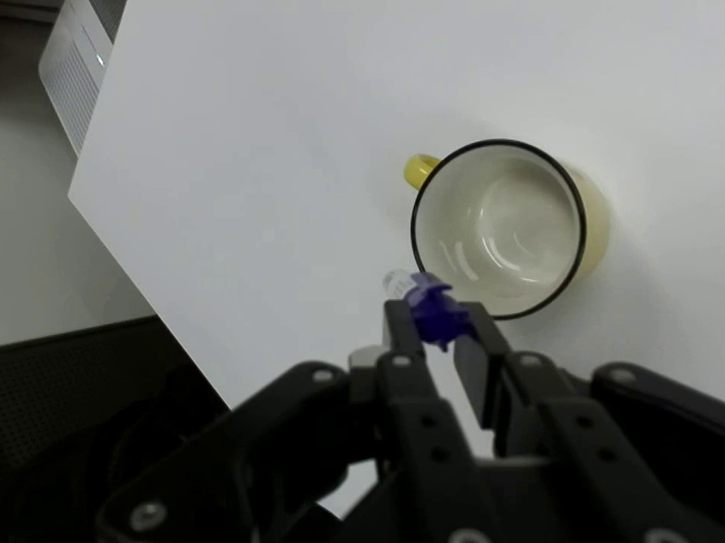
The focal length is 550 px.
Query: What's the range from the camera to pixel (x=264, y=289)? Answer in a sentence.
Result: Pixel (x=264, y=289) sits 52.4 cm from the camera.
Query: closer to camera: pixel (x=349, y=388) or pixel (x=3, y=44)? Answer in a sentence.
Result: Checking pixel (x=349, y=388) against pixel (x=3, y=44), the one with less depth is pixel (x=349, y=388).
Query: Is pixel (x=403, y=342) less than 9 cm out from the lens? Reply YES or NO.
Result: NO.
